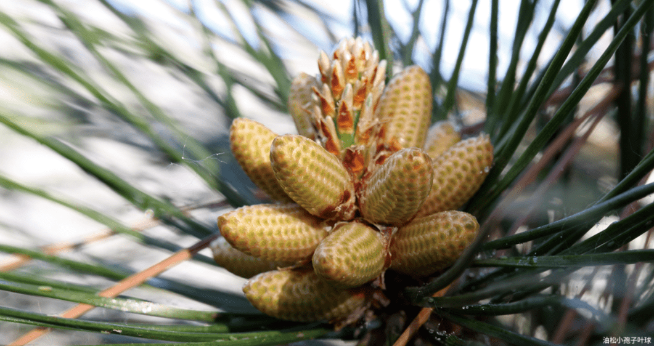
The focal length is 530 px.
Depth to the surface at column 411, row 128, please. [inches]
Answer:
around 2.4 inches
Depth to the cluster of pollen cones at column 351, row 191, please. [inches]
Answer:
around 2.2 inches
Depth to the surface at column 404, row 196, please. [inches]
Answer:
around 1.9 inches
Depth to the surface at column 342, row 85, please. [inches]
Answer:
around 2.3 inches
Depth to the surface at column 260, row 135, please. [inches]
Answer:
around 2.2 inches
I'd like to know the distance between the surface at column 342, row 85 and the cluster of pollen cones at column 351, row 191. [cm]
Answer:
around 1.2 centimeters
